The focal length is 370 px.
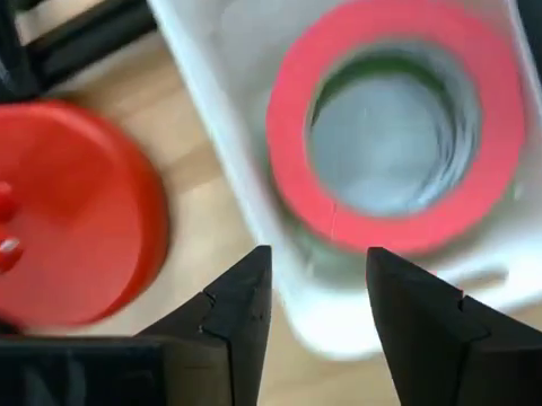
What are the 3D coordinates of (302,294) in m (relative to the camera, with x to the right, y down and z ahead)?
(0.014, 0.043, 0.168)

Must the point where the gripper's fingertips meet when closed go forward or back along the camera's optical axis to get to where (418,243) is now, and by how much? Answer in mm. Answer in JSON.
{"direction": "forward", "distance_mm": 65}

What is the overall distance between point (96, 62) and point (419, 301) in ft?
0.768

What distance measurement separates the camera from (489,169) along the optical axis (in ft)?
0.541

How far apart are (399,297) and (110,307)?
21.1cm

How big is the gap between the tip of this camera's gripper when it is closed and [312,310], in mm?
65

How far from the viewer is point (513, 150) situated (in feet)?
0.531

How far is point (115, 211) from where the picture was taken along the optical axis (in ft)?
0.730

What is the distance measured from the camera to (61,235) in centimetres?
22.7

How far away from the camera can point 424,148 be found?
21.1 centimetres

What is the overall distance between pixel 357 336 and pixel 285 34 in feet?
0.554

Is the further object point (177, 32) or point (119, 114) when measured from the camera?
point (119, 114)

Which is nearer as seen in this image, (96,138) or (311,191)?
(311,191)

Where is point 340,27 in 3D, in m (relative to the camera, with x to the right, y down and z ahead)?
(0.031, -0.078, 0.162)

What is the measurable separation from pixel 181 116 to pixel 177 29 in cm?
8.4

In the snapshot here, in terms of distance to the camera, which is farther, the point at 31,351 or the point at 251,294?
the point at 251,294

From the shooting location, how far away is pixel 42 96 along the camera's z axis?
23.6cm

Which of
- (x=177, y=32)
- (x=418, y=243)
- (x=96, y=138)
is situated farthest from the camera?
(x=96, y=138)

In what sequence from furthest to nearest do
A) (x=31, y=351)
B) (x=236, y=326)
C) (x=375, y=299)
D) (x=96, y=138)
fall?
(x=96, y=138), (x=375, y=299), (x=236, y=326), (x=31, y=351)

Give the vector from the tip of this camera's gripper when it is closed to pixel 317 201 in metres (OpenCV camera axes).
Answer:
(0.008, -0.021, 0.068)

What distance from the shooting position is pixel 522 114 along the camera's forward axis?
15.9cm

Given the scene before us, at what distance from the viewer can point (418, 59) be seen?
0.567 ft

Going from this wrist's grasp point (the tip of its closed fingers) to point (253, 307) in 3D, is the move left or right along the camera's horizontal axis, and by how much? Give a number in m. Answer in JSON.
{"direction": "left", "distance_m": 0.018}

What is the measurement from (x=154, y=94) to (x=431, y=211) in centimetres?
17.6

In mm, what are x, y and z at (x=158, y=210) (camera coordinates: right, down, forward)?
(-70, 5, 231)

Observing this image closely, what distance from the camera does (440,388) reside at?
6.4 centimetres
